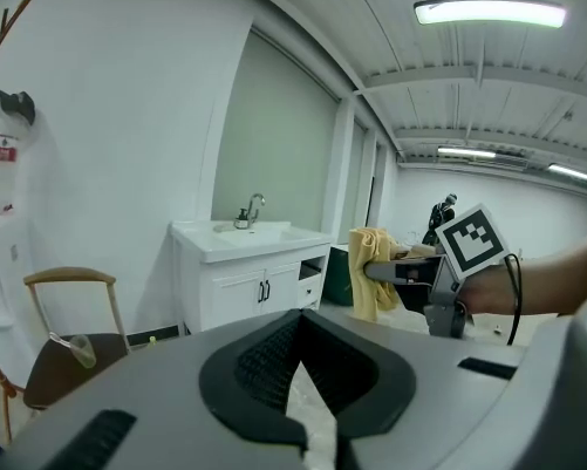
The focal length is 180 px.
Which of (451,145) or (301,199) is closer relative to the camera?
(301,199)

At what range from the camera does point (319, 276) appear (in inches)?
53.83

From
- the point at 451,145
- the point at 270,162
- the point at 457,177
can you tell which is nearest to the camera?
the point at 270,162

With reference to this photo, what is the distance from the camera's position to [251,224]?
128.2 centimetres

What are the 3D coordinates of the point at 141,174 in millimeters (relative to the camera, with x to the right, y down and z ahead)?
(-826, -312, 750)

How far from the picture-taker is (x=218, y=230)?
1089mm

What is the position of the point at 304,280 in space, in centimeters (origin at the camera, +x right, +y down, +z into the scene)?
(7.3, 32.4, 123.1)

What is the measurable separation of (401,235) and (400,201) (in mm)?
1012

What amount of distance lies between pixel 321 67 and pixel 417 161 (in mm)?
4289

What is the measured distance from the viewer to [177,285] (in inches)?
37.85

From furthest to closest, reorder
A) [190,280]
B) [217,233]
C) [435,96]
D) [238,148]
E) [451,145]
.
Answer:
[451,145] > [435,96] > [238,148] > [217,233] > [190,280]

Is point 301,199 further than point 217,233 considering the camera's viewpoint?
Yes

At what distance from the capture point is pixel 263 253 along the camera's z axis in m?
0.841

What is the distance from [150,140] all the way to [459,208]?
6.017 metres

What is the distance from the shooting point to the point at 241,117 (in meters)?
1.202

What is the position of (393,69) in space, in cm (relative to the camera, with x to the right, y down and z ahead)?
(135.1, -221.9, 160.2)

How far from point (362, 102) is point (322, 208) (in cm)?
194.7

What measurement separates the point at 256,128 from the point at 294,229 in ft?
3.125

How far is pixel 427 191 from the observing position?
164.77 inches

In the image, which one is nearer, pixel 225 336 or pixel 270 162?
pixel 225 336

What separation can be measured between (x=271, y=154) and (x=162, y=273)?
50.26 inches

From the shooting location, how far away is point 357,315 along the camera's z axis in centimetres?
28.8

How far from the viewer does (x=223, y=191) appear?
4.100 ft
